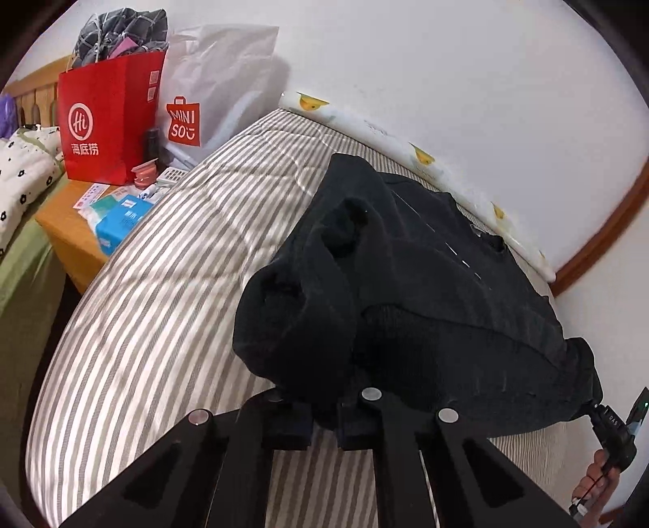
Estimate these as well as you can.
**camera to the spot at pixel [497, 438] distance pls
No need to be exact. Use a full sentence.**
The spot at pixel [497, 438] lies at roughly 16 cm from the camera.

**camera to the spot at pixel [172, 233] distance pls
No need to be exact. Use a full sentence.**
The spot at pixel [172, 233] lies at roughly 16 cm from the camera.

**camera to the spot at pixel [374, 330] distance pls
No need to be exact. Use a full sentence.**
The spot at pixel [374, 330] lies at roughly 15 cm from the camera.

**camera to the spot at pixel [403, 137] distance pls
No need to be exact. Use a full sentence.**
The spot at pixel [403, 137] lies at roughly 43 cm from the camera.

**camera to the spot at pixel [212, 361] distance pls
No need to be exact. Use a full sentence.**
The spot at pixel [212, 361] lies at roughly 13 cm from the camera.

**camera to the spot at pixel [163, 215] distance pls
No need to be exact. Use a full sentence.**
The spot at pixel [163, 215] lies at roughly 17 cm from the camera.

